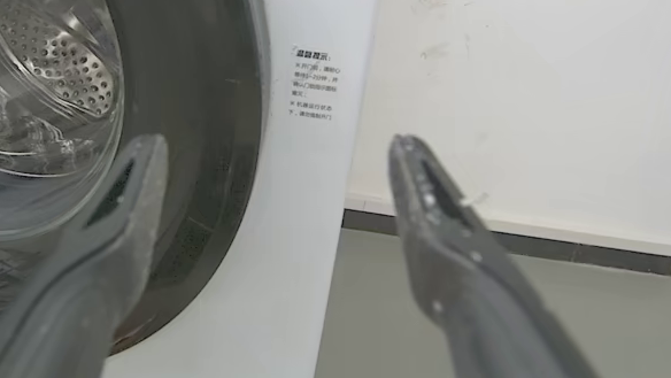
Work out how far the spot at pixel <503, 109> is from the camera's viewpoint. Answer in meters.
Estimated at 0.990m.
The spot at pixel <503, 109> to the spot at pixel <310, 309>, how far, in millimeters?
~639mm
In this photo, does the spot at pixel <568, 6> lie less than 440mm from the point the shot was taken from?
no
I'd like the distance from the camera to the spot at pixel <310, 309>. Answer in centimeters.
47.7cm, roughly.
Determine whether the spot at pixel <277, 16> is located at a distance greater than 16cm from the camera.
yes
